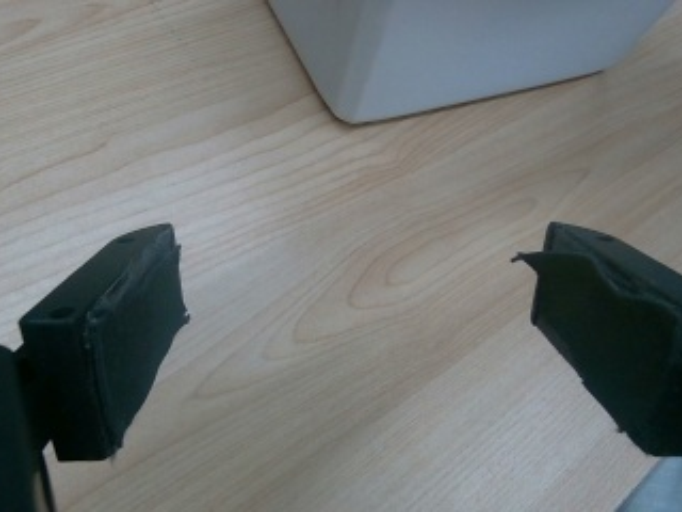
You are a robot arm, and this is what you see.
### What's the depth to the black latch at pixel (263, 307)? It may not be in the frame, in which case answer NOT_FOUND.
NOT_FOUND

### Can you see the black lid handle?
no

### Give me the range from the camera to pixel (642, 284).
~7.7 centimeters

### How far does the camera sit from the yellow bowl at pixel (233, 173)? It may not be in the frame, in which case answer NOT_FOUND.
NOT_FOUND

### Where in the image can you see a white box? It may not be in the frame, in which case answer NOT_FOUND.
(472, 52)

